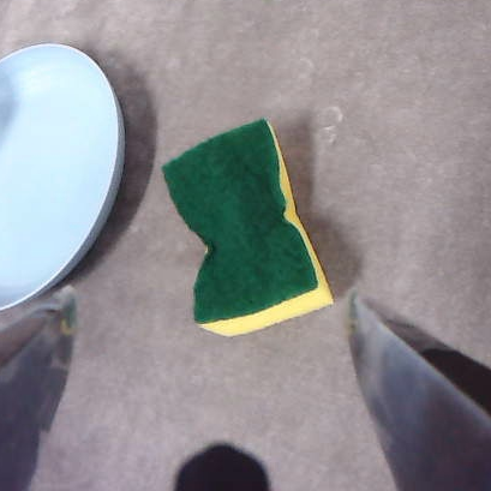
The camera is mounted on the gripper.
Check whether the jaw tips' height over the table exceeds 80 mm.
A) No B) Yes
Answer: B
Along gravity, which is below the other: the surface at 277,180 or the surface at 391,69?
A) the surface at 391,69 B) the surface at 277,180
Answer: A
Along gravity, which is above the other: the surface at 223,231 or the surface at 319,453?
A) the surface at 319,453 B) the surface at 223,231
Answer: B
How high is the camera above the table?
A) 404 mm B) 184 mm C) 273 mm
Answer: C
